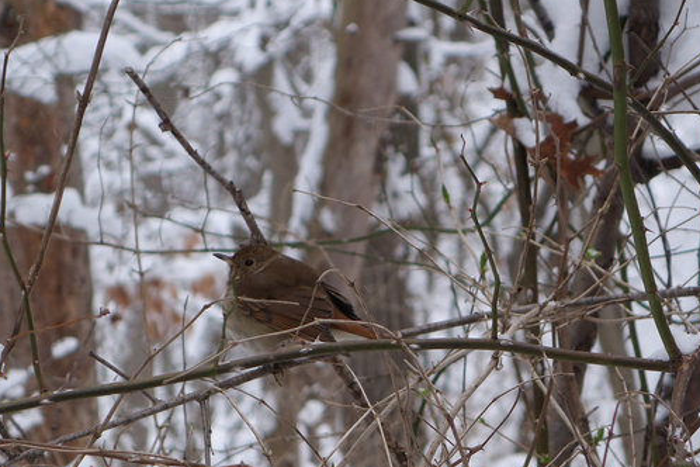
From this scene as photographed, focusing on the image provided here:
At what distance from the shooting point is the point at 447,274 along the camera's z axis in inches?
149

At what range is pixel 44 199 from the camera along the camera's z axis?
463 inches

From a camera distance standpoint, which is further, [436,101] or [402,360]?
[436,101]

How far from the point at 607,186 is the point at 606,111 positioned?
0.30 m

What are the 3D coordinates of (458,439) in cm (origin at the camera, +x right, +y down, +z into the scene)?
(15, 28, 306)

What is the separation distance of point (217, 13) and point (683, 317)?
64.2ft

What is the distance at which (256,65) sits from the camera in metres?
14.6

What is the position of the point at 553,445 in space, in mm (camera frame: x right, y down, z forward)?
(508, 529, 5610)

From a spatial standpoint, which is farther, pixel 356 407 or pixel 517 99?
pixel 517 99

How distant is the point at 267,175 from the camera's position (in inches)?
831

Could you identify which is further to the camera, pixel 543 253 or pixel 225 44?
pixel 225 44

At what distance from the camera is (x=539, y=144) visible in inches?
150

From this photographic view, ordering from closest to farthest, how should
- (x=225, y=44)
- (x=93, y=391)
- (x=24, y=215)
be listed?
1. (x=93, y=391)
2. (x=24, y=215)
3. (x=225, y=44)

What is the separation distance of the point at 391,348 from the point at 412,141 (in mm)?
9298

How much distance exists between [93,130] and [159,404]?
517 inches

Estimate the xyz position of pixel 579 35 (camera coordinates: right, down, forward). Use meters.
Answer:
(0.47, -0.40, 4.57)

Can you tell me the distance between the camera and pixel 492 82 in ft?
47.1

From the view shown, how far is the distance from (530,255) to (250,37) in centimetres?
1140

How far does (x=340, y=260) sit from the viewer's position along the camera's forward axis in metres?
10.9

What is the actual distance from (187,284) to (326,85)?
5.18 metres

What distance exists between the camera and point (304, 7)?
14781 millimetres

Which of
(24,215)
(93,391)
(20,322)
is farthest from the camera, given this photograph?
(24,215)

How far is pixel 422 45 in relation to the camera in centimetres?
1439
